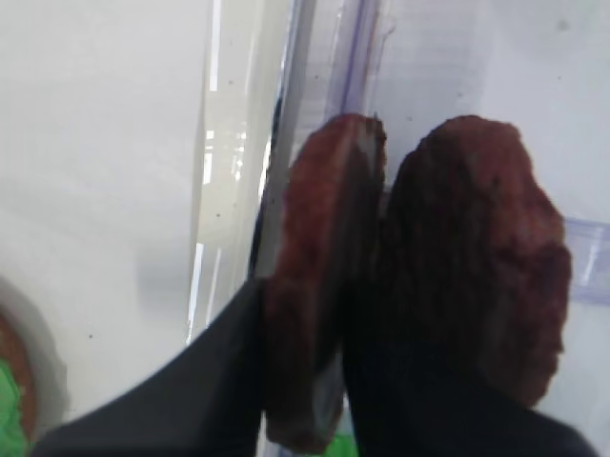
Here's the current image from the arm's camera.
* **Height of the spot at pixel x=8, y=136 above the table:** 0 millimetres
